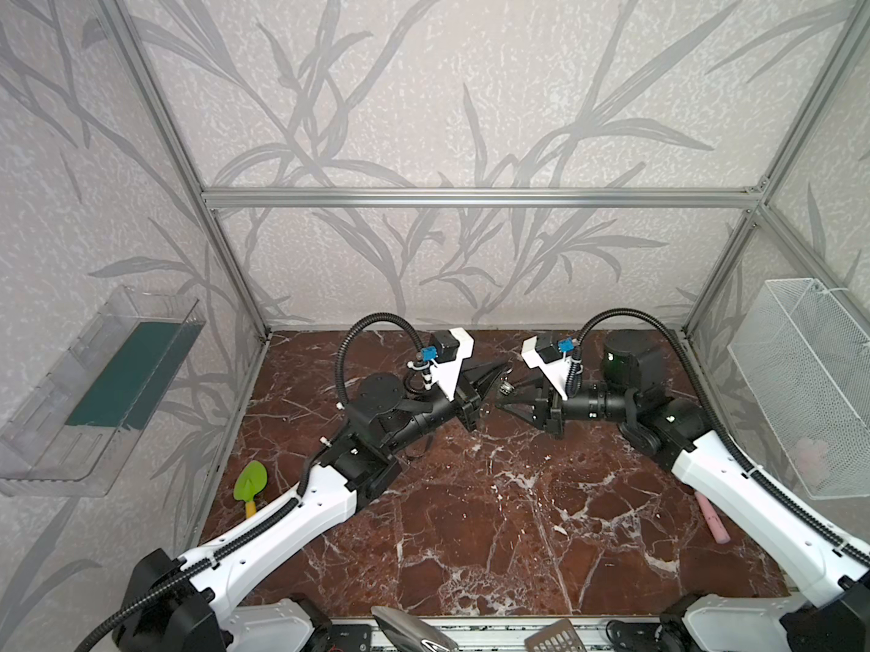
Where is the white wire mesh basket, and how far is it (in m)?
(852, 439), 0.632 m
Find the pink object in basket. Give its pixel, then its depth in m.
(810, 456), 0.745 m
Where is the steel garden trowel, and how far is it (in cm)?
(430, 651), 73.8 cm
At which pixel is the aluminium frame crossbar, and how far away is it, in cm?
(211, 198), 94.2 cm
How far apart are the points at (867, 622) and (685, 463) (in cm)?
19.2
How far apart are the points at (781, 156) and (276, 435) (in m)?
1.212
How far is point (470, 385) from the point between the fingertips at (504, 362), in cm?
7.6
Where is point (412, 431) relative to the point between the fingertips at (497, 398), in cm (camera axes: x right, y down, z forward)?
-11.8, 3.8, -8.6
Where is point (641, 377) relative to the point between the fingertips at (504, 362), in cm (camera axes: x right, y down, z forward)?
15.4, 2.0, -10.4
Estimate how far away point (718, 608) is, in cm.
60.0
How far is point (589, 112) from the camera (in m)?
0.861
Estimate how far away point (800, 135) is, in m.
0.856
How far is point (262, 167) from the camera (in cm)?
92.7
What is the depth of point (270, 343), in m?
1.218
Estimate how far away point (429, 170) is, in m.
0.945
